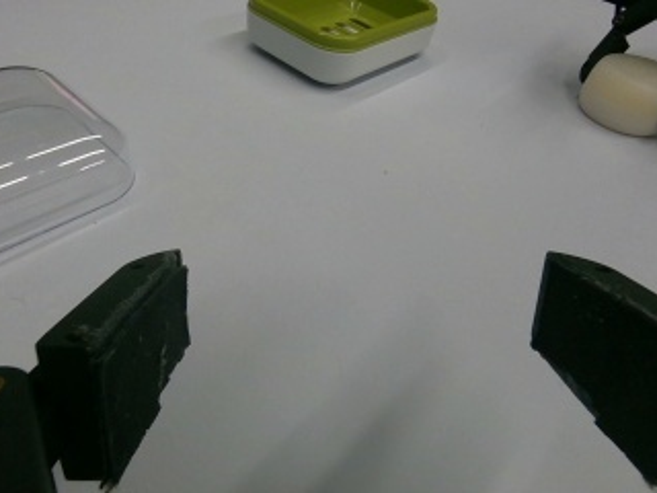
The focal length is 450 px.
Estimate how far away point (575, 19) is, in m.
0.485
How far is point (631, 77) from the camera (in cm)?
30.9
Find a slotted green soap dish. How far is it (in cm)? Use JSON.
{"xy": [339, 38], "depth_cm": 27.8}
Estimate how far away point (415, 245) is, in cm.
21.8
